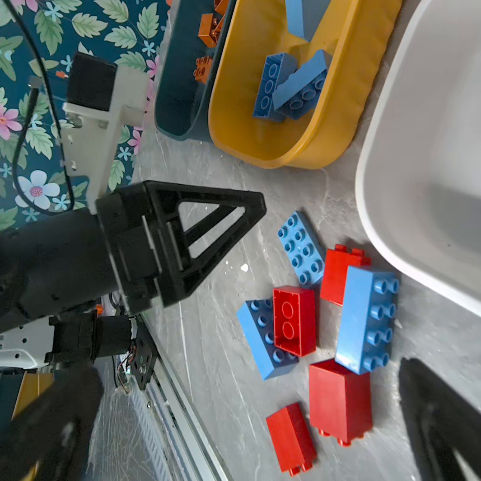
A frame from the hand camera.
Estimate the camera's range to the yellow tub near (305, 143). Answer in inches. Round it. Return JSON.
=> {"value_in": 9}
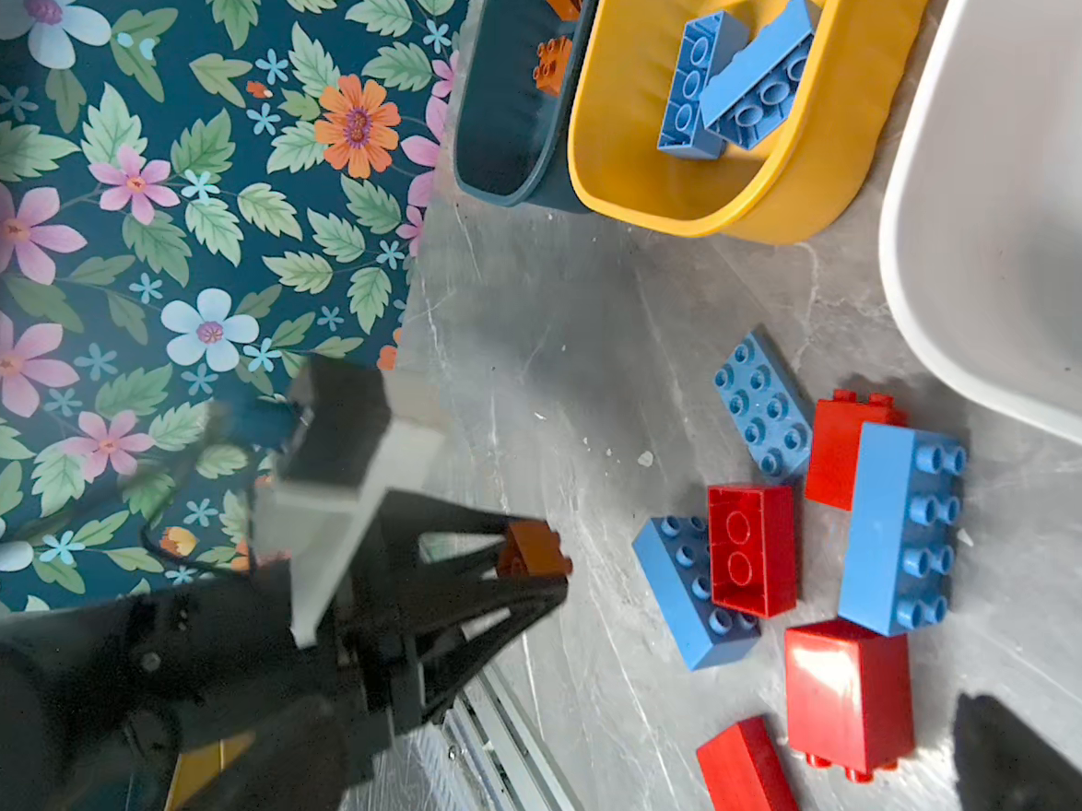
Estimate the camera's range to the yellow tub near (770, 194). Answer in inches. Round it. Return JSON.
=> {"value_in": 9}
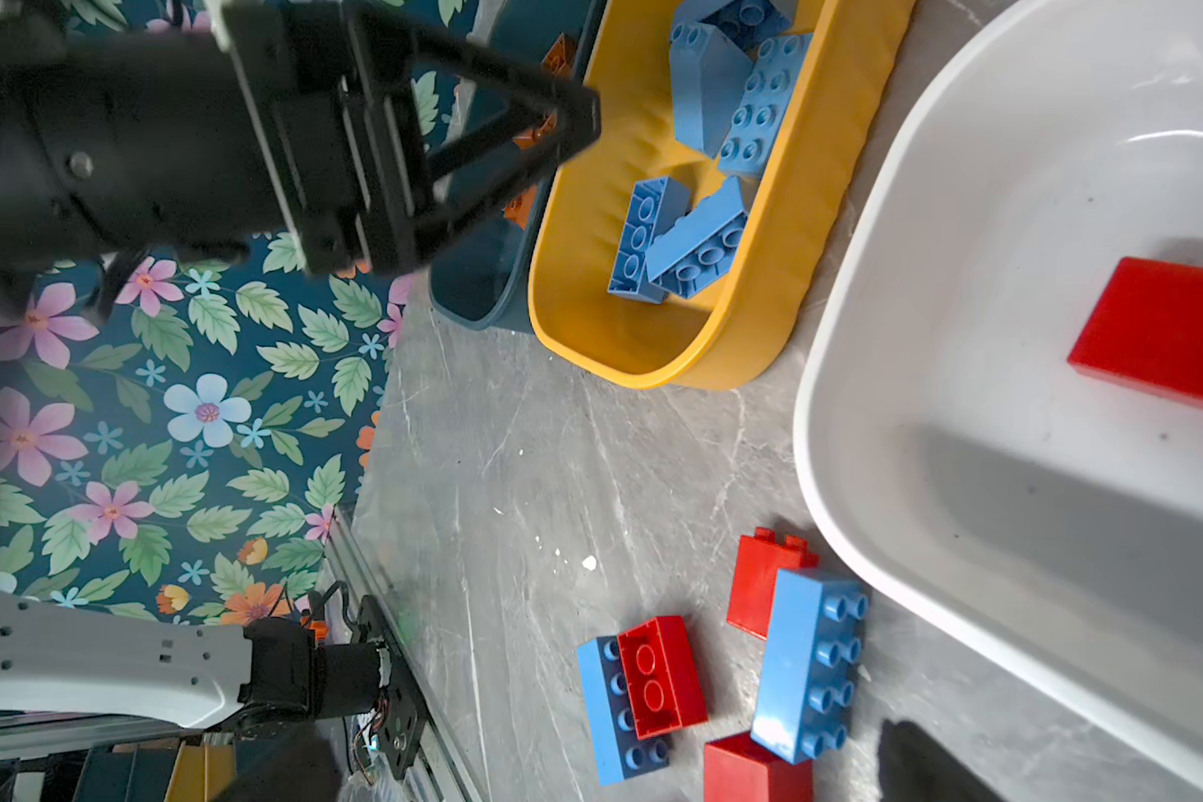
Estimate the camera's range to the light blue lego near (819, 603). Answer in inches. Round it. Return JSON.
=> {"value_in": 8}
